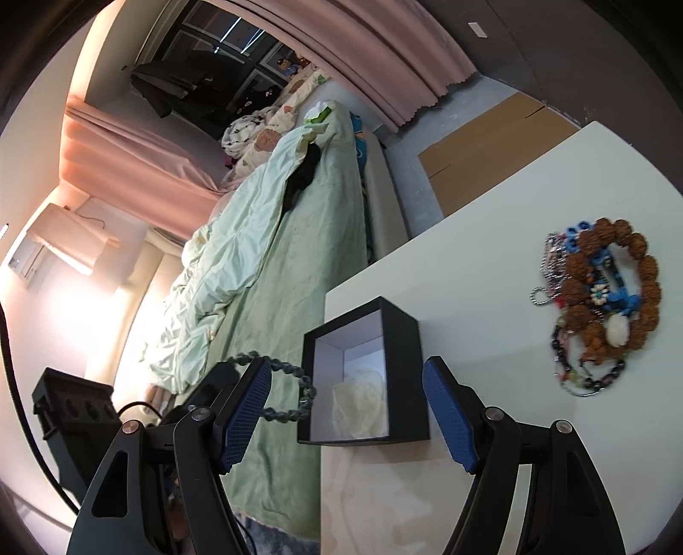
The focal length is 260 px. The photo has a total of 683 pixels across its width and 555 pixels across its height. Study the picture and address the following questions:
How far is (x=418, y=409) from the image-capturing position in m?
0.186

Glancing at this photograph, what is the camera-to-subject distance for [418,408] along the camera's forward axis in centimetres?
18.7

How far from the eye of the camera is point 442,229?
0.890 ft

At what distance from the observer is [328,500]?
0.710 feet

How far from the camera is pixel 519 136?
712 millimetres

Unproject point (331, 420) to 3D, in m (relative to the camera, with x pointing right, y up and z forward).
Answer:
(-0.013, -0.125, 0.240)

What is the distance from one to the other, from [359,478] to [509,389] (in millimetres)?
160

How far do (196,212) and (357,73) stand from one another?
164.7 cm

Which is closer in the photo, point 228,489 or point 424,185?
point 228,489

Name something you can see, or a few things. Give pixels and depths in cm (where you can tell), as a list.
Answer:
- box (406, 342): 21.3 cm
- bracelet (284, 384)

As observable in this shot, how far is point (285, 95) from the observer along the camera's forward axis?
1.782 metres

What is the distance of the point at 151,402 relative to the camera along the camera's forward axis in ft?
3.351

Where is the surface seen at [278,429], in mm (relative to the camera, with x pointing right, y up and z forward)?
(-97, -196, 336)

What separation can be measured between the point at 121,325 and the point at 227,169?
1.681 meters

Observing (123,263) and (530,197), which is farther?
(123,263)

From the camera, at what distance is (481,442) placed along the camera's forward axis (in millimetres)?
63

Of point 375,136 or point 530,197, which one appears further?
point 375,136

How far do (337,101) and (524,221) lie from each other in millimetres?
1446
